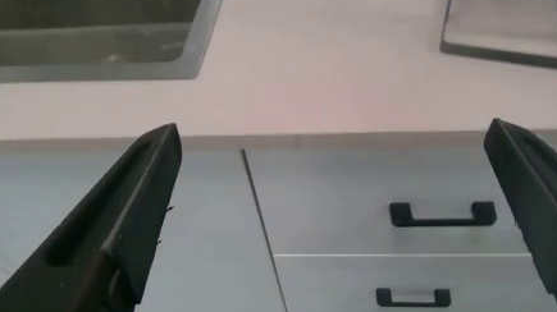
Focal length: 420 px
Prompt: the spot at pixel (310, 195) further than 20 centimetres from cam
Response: Yes

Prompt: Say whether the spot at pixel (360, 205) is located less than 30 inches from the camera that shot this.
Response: Yes

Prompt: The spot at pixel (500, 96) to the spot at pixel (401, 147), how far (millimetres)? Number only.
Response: 90

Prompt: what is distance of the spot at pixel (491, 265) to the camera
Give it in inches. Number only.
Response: 19.2

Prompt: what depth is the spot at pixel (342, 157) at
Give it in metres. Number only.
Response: 0.350

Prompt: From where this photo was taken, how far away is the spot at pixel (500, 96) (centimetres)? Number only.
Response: 32.4

